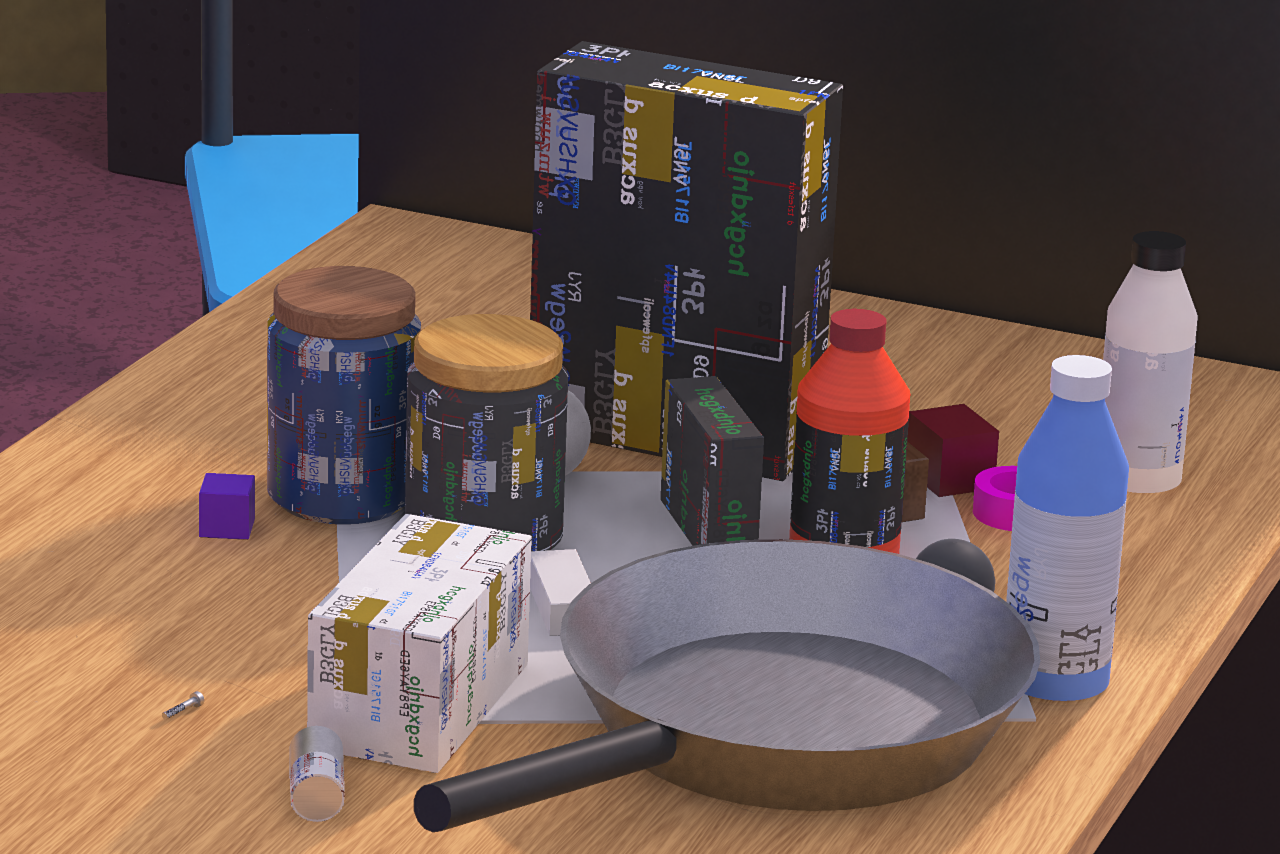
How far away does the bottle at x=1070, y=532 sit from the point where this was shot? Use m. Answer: 2.06 m.
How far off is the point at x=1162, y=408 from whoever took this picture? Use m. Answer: 2.33 m.
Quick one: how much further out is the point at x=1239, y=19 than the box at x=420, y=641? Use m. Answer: 0.49 m.
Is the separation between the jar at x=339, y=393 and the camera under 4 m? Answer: Yep.
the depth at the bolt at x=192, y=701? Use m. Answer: 2.05 m.
